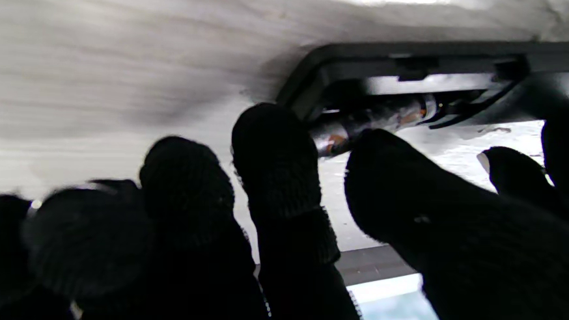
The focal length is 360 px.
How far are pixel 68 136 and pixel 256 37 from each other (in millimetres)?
59

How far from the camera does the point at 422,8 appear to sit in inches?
3.22

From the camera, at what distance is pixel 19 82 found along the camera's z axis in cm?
6.9

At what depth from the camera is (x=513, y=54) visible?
98mm

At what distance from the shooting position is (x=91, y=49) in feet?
0.22

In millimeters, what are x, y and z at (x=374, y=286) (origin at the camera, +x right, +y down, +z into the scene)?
(136, 197, 573)

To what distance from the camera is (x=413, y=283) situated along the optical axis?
61.8 centimetres

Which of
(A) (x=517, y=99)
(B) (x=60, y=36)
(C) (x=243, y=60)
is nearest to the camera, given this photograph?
(B) (x=60, y=36)

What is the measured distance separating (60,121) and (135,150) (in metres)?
0.03

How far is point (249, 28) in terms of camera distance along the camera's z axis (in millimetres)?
73

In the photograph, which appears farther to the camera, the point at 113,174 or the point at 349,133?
the point at 113,174

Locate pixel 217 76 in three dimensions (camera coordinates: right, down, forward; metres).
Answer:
(-0.016, -0.020, 0.084)

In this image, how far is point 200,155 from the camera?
0.07 m

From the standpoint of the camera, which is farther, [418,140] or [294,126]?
[418,140]

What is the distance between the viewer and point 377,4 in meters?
0.08

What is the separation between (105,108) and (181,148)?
2.9 cm

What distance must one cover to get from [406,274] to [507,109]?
556 mm

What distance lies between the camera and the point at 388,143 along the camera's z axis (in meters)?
0.09

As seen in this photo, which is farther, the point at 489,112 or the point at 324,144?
the point at 489,112

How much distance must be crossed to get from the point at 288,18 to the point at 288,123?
0.02 metres

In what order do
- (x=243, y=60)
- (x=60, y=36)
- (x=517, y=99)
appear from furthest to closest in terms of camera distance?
(x=517, y=99), (x=243, y=60), (x=60, y=36)

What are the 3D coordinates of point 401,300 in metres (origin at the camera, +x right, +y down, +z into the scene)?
(0.183, 0.224, 0.590)
